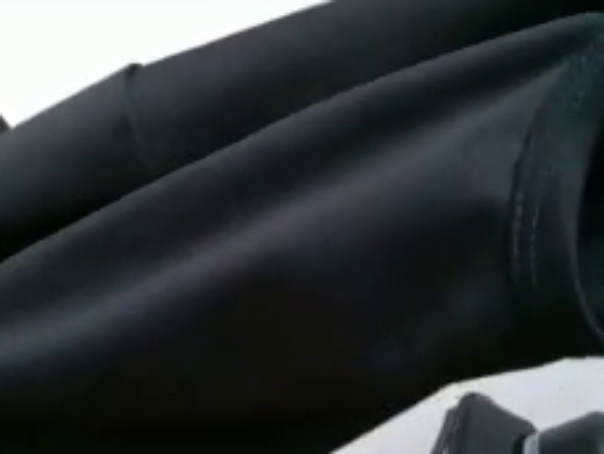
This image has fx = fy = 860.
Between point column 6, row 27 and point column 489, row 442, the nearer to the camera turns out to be point column 489, row 442.
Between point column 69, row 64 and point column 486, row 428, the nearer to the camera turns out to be point column 486, row 428.
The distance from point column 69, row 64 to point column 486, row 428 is 105cm.
